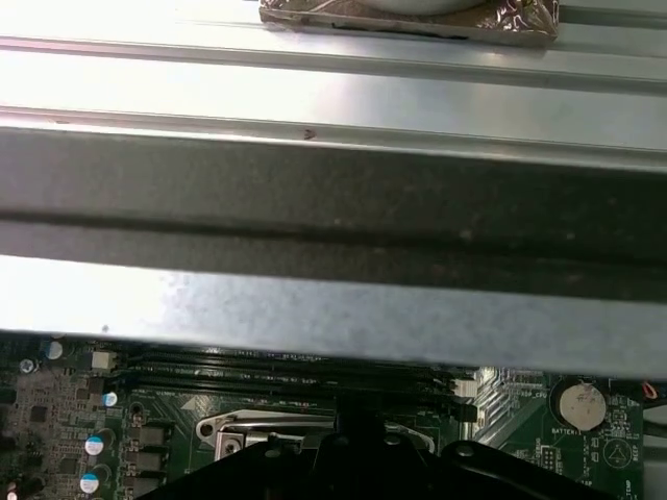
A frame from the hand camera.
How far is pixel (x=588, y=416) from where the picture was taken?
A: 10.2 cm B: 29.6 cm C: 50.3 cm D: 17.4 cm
D

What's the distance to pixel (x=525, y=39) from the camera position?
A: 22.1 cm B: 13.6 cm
A

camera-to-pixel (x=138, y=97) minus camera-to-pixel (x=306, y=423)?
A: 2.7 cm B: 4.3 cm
B

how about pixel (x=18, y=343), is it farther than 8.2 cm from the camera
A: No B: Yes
B

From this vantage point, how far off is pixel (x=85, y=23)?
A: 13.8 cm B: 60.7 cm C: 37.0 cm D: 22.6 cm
D

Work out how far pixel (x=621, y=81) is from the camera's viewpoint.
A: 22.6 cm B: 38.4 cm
A

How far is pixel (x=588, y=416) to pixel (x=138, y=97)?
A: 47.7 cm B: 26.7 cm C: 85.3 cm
B

